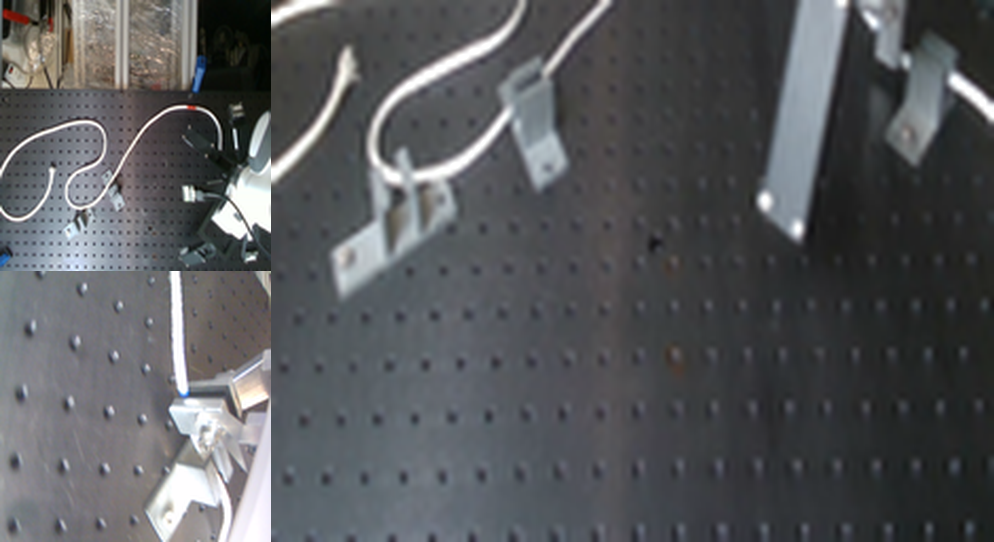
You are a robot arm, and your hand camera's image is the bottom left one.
Find the distance between the spot at 22,299 and the camera. Tell me briefly. Answer: About 9.8 cm.
How much distance separates the camera from the spot at 130,517? Tell me briefly. Answer: Approximately 13.4 cm.
Depth of the spot at 16,456 from the viewer? Tell me briefly. Answer: Roughly 9.5 cm from the viewpoint.
